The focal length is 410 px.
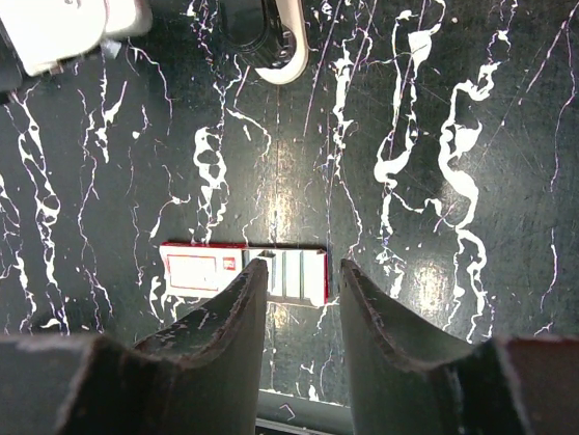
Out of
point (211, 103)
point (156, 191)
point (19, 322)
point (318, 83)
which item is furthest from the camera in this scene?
point (19, 322)

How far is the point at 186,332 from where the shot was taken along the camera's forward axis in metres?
0.084

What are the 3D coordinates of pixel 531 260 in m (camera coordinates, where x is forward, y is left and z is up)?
(0.242, -0.150, -0.026)

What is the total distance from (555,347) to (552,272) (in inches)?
9.86

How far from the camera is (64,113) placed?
1.076 feet

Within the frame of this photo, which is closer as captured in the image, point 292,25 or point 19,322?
point 292,25

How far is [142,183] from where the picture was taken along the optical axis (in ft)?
1.044

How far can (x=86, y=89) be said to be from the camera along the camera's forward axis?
31.7 cm

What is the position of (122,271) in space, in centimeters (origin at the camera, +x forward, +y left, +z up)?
(34.2, 13.8, -4.5)

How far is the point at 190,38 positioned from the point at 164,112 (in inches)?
2.16

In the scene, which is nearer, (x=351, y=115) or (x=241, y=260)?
(x=351, y=115)

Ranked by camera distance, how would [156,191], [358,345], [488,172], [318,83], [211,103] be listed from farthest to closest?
1. [156,191]
2. [211,103]
3. [318,83]
4. [488,172]
5. [358,345]

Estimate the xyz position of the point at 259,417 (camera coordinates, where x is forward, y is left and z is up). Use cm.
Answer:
(33.5, 2.4, -16.6)

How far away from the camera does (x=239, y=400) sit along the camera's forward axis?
0.087m

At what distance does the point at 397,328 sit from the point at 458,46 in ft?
0.683

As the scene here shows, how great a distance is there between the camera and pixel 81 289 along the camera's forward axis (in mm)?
360

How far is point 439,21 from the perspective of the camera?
23.3 cm

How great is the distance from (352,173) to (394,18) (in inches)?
3.82

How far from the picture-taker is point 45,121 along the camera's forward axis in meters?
0.335

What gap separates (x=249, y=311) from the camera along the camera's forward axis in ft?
0.326

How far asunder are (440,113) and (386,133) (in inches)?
1.35

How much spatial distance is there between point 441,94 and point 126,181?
23.8cm

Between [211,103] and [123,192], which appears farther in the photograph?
[123,192]
